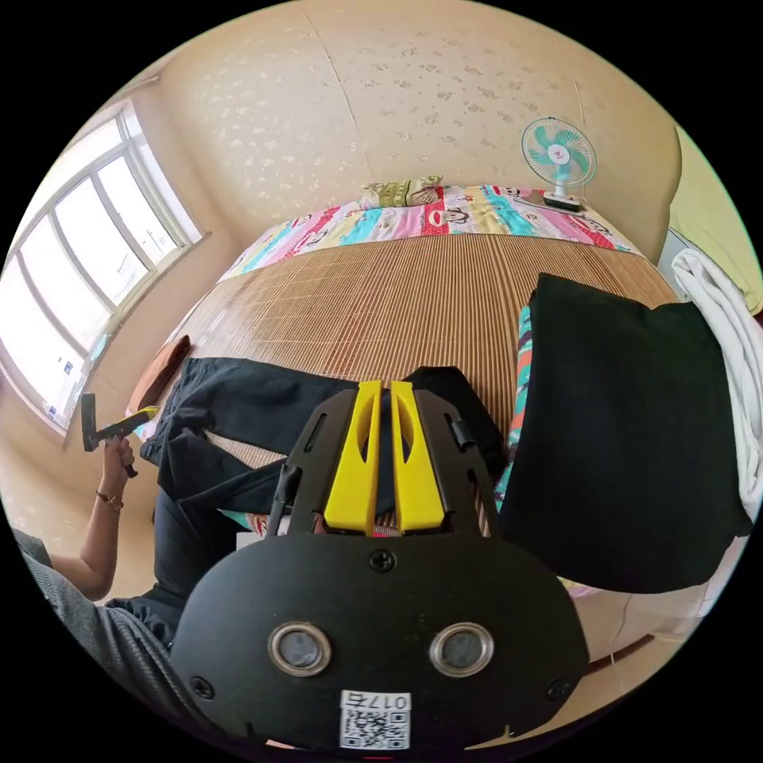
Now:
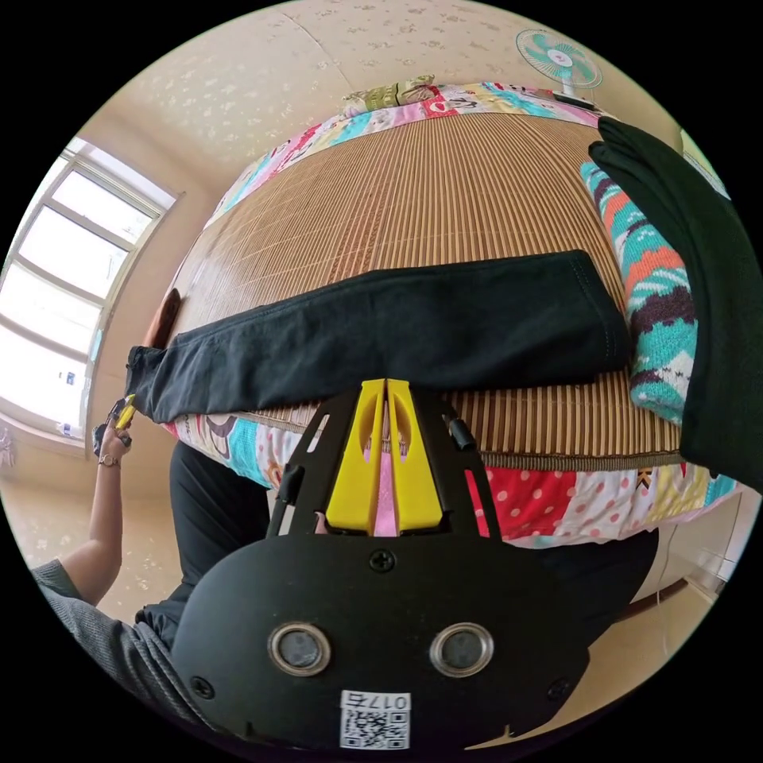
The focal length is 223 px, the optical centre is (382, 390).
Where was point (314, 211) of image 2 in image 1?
[312, 322]
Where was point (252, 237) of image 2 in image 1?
[262, 321]
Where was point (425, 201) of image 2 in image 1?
[389, 342]
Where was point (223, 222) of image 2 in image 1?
[240, 285]
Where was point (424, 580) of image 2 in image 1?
on the gripper
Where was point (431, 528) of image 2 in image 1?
on the gripper
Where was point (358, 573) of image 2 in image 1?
on the gripper
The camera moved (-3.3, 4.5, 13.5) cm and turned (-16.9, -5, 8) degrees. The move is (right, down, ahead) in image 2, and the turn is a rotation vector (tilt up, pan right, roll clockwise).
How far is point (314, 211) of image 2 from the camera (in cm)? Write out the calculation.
In image 1: (312, 322)
Lens distortion: too large to triangulate
Depth by eye: about 33.2 cm
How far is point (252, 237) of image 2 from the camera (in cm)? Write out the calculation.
In image 1: (262, 321)
Lens distortion: too large to triangulate
Depth by eye: about 41.1 cm
